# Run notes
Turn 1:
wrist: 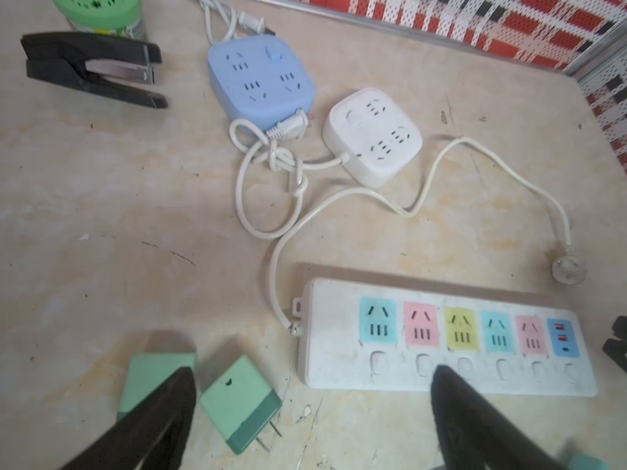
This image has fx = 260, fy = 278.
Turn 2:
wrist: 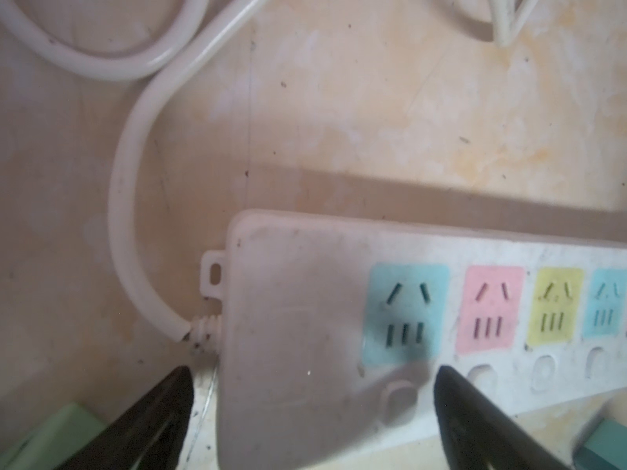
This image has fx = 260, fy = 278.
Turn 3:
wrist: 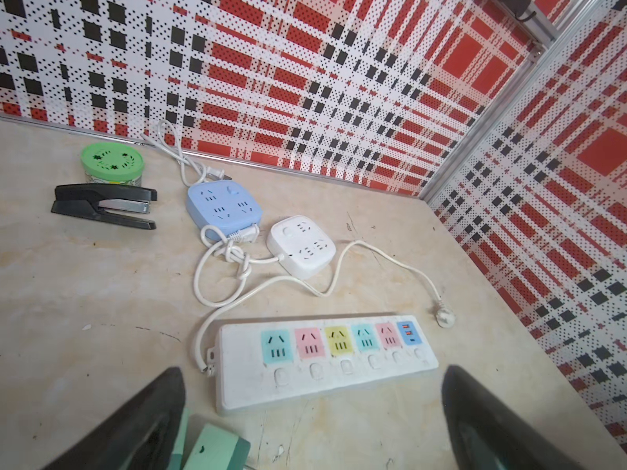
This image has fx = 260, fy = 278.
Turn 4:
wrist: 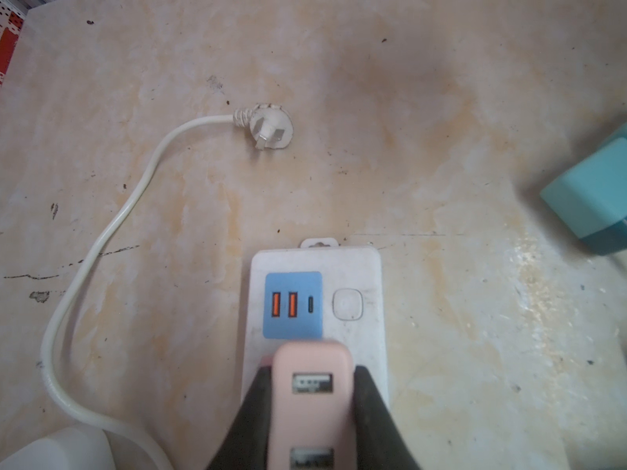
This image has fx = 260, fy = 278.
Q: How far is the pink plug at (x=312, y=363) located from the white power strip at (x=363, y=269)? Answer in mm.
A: 72 millimeters
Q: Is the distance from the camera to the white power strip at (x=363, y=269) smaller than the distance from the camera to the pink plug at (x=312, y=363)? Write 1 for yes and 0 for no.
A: 0
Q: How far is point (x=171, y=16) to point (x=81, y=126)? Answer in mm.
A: 147 millimeters
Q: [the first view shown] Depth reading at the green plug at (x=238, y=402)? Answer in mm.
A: 183 millimeters
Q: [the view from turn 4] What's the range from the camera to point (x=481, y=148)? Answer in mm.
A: 178 millimeters
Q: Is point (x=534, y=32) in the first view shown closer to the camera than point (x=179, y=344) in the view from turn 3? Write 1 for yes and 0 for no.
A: 0
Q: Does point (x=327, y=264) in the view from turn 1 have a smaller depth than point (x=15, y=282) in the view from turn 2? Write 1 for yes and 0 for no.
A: 0
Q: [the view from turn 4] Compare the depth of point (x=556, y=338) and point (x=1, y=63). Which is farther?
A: Point (x=1, y=63)
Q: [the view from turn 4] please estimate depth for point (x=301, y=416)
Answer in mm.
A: 73 millimeters
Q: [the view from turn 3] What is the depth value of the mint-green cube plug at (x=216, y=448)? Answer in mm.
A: 223 millimeters
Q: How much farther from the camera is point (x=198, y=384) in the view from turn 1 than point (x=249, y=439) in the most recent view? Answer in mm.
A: 142 millimeters
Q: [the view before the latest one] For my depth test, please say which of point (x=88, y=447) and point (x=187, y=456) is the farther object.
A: Point (x=187, y=456)
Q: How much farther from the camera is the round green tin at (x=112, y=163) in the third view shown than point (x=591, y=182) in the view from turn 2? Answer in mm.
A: 177 millimeters
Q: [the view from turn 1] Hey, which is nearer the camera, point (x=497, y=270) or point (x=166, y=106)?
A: Point (x=166, y=106)
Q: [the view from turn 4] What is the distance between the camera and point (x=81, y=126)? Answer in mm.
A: 275 millimeters
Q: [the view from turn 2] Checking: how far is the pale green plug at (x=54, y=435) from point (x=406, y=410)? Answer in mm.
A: 118 millimeters
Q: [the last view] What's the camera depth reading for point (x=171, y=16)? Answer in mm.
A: 289 millimeters
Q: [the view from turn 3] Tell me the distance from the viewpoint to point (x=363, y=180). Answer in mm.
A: 780 millimeters
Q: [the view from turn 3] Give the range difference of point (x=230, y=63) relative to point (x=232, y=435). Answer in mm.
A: 242 millimeters
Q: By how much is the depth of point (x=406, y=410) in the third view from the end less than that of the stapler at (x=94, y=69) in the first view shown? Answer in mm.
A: 134 millimeters
